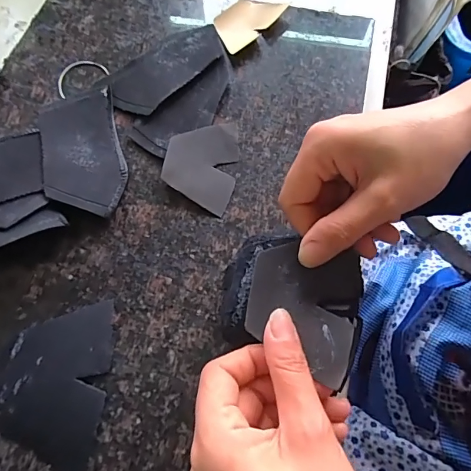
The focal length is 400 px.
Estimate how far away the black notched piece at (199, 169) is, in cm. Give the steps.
Edge pixels: (218, 124), (218, 217)
Physical size ≈ 8.1 cm
Size in pixels = 217 - 124 = 93 px
Depth = focal length × physical size / size in pixels = 400 × 8.1 / 93 = 34.8 cm
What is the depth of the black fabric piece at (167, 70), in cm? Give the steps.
Edge pixels: (115, 106), (218, 34)
Physical size ≈ 12.5 cm
Size in pixels = √((218 - 115)² + (106 - 34)²) = 126 px
Depth = focal length × physical size / size in pixels = 400 × 12.5 / 126 = 39.7 cm
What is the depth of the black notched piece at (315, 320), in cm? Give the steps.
Edge pixels: (341, 253), (340, 391)
Physical size ≈ 8.4 cm
Size in pixels = √((341 - 340)² + (391 - 253)²) = 138 px
Depth = focal length × physical size / size in pixels = 400 × 8.4 / 138 = 24.3 cm
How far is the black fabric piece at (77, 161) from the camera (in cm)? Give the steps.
Edge pixels: (99, 90), (99, 216)
Physical size ≈ 11.0 cm
Size in pixels = 216 - 90 = 126 px
Depth = focal length × physical size / size in pixels = 400 × 11.0 / 126 = 34.9 cm
